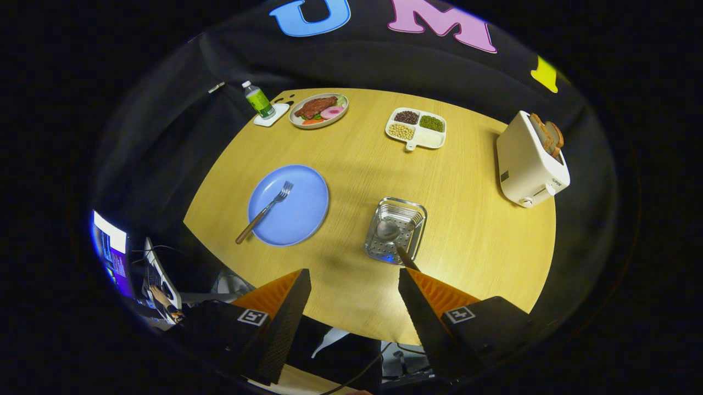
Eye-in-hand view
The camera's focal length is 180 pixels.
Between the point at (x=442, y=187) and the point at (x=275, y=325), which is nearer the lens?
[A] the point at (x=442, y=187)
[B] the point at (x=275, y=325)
B
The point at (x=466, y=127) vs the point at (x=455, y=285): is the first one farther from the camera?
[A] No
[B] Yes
B
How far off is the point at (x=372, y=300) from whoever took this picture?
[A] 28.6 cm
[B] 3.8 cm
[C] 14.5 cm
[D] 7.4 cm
A
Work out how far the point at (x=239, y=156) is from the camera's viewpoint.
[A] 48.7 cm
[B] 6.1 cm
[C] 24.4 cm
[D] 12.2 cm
A
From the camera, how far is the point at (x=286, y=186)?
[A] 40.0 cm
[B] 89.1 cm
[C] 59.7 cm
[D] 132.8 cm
A
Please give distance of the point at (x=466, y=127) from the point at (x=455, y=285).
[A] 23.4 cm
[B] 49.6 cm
B
